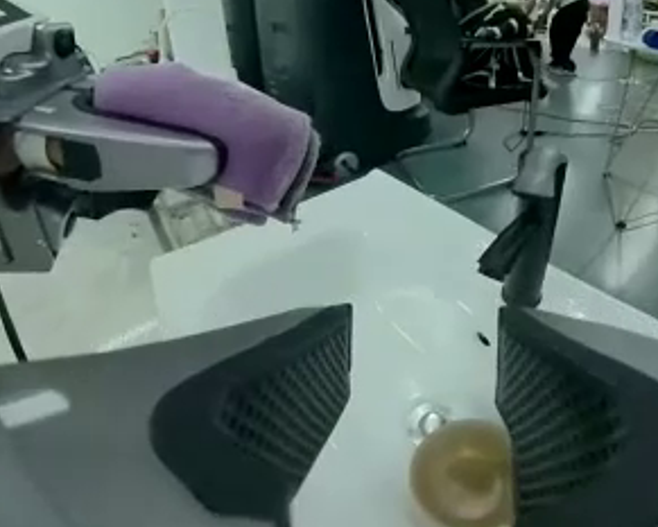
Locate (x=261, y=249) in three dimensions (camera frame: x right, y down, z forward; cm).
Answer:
(-9.9, -1.8, 52.3)

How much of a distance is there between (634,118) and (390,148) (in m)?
1.79

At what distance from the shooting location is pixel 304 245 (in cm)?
52.0

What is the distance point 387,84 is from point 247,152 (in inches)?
58.64

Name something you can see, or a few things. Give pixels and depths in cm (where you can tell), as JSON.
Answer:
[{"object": "cloth", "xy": [261, 132], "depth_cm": 16.6}, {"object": "sink", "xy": [367, 243], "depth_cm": 49.9}, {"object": "bowl", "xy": [464, 473]}]

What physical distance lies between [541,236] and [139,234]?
2126mm

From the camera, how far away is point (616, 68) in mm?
2531

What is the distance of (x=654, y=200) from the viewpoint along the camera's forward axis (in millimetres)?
1036

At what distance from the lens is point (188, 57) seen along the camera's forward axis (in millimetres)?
1450

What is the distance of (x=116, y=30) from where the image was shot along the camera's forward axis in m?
3.74

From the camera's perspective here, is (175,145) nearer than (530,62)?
Yes

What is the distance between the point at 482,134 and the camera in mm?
1715

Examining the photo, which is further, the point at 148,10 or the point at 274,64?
the point at 148,10

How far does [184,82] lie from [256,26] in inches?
67.76

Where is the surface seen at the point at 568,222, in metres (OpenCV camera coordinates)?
(0.893, -0.103, 1.098)

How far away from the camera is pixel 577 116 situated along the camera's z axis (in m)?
1.76

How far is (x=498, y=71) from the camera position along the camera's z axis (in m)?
1.01

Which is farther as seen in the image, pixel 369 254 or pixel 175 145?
pixel 369 254
